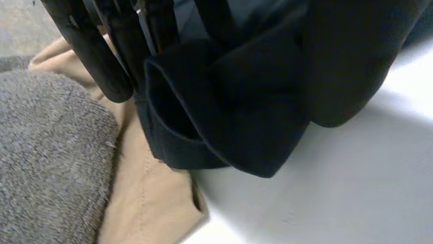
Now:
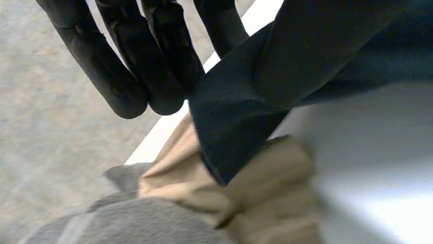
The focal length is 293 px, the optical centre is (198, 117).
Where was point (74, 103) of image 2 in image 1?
out of view
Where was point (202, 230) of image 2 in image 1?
[61, 82]
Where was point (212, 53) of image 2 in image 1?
out of view
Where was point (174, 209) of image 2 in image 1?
[43, 73]
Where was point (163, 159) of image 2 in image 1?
[54, 46]
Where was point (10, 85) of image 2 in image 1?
out of view
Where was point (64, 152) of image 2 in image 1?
out of view
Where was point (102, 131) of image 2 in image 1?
[16, 48]
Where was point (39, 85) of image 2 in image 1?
out of view
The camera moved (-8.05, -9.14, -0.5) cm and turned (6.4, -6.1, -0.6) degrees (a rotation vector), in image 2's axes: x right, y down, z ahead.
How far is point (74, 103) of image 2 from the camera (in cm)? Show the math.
In image 1: out of view, so can't triangulate
Depth by eye ≈ 52.6 cm
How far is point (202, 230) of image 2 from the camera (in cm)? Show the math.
In image 1: (61, 82)
Lens distortion: small
Without the rotation = (61, 82) rotated by (-6.4, 6.1, 0.6) degrees = (98, 114)
Disparity in y = 114 - 230 = -116 px
Pixels from centre = 114 - 117 = -3 px
Depth = (focal length · move down - pixels from centre · move ahead) / disparity = (293 · (-9.14) - (-3) · (-0.5)) / (-116) = (-2678.02 - 1.5) / (-116) = -2679.52 / (-116) = 23.1 cm
